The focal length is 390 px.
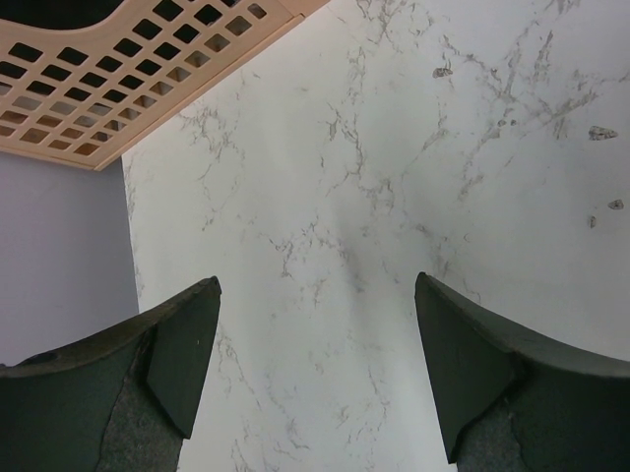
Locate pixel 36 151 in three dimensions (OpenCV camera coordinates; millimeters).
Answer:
(-243, -73, 327)

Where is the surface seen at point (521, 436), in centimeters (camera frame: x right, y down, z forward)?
(3.8, 3.7, 7.1)

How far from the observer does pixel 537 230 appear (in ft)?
0.611

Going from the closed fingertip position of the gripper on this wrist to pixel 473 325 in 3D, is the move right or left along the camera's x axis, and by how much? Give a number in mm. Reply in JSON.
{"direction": "right", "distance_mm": 39}

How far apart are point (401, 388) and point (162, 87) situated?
0.276m

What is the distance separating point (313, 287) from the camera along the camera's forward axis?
0.814ft

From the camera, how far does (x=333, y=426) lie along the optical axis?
235 mm

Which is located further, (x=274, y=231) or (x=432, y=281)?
(x=274, y=231)

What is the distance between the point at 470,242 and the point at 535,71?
0.300 feet

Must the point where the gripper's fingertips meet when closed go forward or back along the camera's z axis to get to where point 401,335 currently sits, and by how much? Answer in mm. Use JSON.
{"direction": "forward", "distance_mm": 68}

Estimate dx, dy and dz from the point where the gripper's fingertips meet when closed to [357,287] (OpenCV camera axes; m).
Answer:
(0.024, 0.012, 0.083)

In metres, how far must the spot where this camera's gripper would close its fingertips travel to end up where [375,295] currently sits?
0.086

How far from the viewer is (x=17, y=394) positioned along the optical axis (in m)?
0.050

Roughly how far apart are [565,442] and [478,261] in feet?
0.479

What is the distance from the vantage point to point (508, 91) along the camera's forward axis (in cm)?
19.7

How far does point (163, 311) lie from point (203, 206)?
0.209m

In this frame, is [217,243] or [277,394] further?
[217,243]

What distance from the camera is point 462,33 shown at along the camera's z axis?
0.211 meters

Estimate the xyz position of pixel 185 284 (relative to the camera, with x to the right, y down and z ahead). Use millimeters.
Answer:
(-108, 38, 308)

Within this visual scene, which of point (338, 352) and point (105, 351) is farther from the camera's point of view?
point (338, 352)

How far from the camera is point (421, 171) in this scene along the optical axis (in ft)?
0.713

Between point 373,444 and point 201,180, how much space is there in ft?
0.736

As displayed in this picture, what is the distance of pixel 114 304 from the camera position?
14.64 inches

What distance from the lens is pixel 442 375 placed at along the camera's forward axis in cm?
11.7

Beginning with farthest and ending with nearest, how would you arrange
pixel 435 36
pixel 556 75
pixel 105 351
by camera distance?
pixel 435 36
pixel 556 75
pixel 105 351

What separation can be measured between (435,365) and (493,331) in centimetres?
4.0

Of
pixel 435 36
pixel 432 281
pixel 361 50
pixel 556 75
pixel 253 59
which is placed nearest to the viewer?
pixel 432 281
